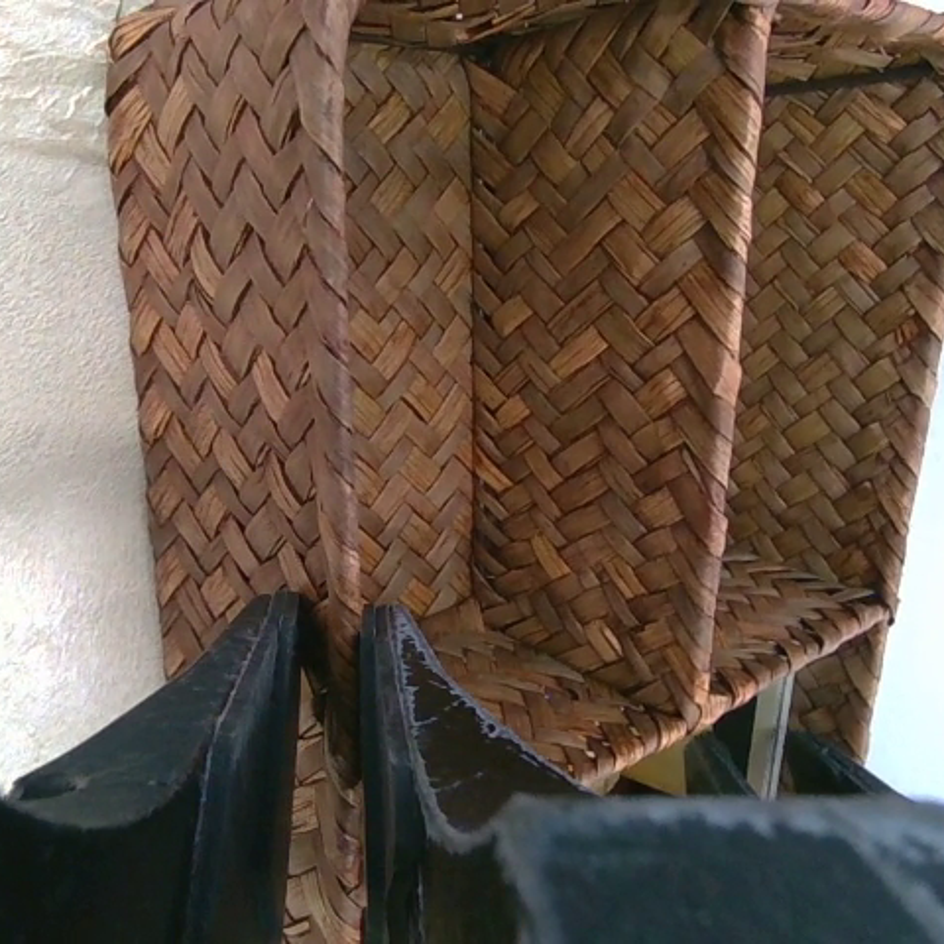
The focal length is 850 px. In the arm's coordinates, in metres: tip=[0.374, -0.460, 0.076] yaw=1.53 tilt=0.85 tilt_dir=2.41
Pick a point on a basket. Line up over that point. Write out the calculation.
Basket: pixel (539, 236)
Spot straight below the gripper: (192, 536)
Offset right in the image ≈ 0.077 m
Offset up in the image ≈ 0.068 m
Image right, in the arm's axes = (cos(yaw), sin(yaw)) = (cos(1.53), sin(1.53)) = (0.041, 0.999)
Image up, in the arm's axes = (-sin(yaw), cos(yaw)) = (-0.999, 0.041)
Move = offset right × image right + offset up × image up = 0.077 × (0.041, 0.999) + 0.068 × (-0.999, 0.041) = (-0.065, 0.080) m
Target = tip + move = (0.374, -0.460) + (-0.065, 0.080) = (0.309, -0.380) m
Distance to move = √((-0.065)² + 0.080²) = 0.103 m
Lined up before the move (within 0.02 m)? 0.103 ≥ 0.02, so no
